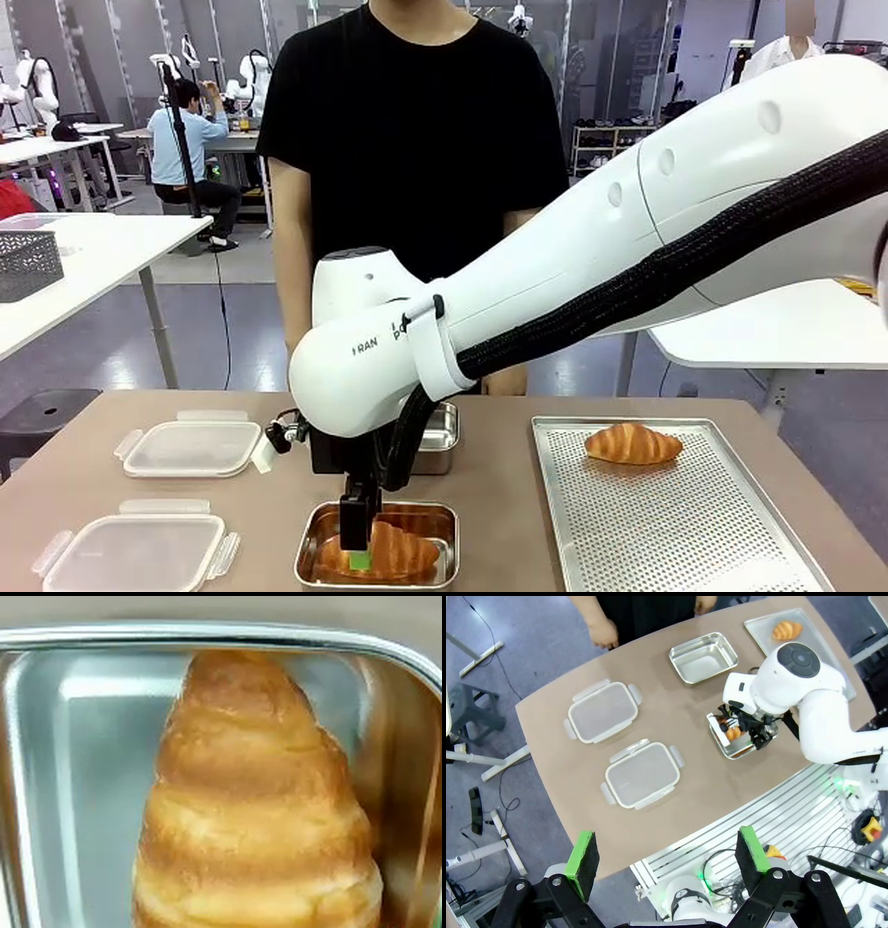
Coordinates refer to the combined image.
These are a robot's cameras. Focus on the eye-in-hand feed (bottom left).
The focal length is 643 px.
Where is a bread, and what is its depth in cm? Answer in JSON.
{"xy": [251, 861], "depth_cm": 14.9}
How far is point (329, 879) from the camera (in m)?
0.152
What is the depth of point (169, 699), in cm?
17.6
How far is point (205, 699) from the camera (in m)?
0.154
